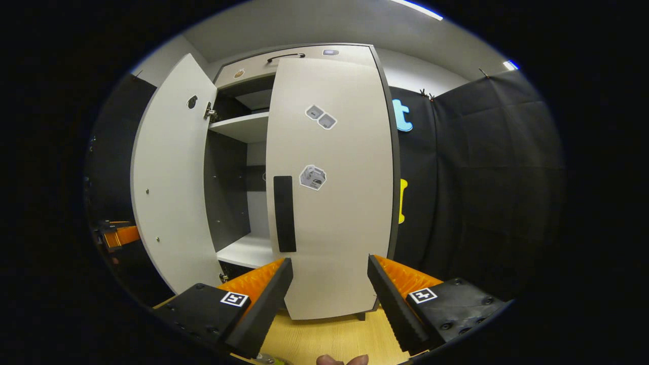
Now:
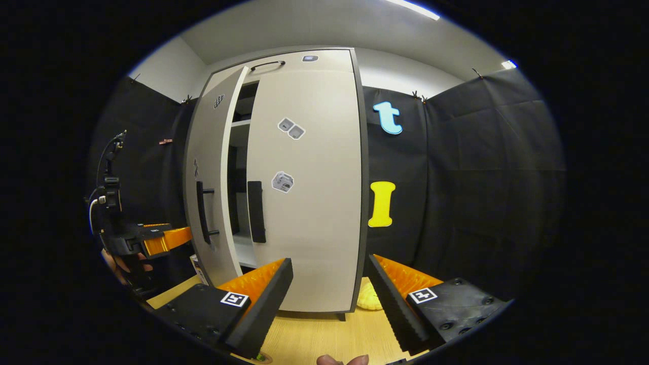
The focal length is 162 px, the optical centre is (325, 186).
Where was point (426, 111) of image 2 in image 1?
[434, 109]
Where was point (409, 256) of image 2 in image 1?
[419, 254]
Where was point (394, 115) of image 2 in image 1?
[404, 113]
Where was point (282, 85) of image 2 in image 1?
[306, 75]
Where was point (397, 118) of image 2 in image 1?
[407, 115]
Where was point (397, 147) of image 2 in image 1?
[408, 144]
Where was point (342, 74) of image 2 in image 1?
[366, 68]
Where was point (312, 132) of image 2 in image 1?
[343, 123]
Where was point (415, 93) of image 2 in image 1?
[422, 91]
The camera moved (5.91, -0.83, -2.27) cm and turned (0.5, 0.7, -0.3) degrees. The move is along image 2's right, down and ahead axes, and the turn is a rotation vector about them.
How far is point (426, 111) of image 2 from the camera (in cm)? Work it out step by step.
Match in image 1: (434, 109)
Lens distortion: too large to triangulate
Estimated depth ≈ 95.6 cm
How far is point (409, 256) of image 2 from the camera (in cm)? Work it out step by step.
Match in image 1: (419, 254)
Lens distortion: too large to triangulate
Estimated depth ≈ 100.9 cm
